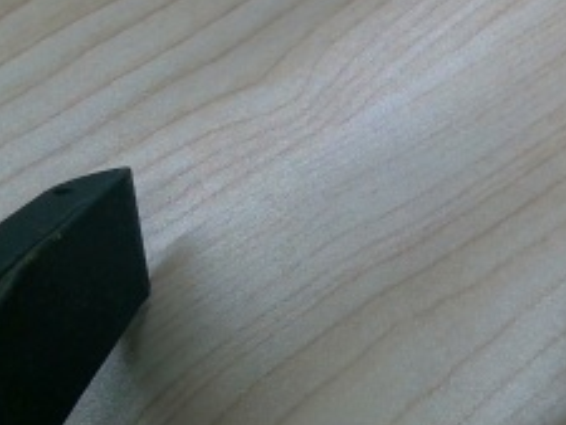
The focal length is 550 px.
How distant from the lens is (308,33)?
0.423ft

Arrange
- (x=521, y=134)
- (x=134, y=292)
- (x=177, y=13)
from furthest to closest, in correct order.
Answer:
(x=177, y=13), (x=521, y=134), (x=134, y=292)

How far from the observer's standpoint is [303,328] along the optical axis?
0.102 m

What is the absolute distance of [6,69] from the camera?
0.443 ft

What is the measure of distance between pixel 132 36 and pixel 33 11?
1.06 inches

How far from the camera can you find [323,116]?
0.119m

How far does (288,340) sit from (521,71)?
7.9cm

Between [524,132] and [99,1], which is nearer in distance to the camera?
[524,132]

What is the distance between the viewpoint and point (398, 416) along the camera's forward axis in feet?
0.308

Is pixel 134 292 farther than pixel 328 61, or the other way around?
pixel 328 61

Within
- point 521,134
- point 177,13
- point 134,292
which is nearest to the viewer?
point 134,292

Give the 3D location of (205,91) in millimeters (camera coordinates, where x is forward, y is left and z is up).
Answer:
(126, 17, 27)

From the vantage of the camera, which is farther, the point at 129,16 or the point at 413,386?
the point at 129,16

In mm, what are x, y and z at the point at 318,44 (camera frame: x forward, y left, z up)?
(127, -8, 40)

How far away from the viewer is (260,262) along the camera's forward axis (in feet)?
0.355

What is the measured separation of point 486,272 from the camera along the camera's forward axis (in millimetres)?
101

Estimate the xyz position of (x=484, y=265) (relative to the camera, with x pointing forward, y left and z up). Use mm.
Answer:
(102, -39, -10)

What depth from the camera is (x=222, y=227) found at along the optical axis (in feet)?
0.368

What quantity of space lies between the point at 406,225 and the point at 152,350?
0.053m

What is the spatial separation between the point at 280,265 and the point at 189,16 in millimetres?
68

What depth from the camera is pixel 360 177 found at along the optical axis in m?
0.113

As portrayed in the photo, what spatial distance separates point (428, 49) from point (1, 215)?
0.323ft

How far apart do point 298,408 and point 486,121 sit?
7.0cm
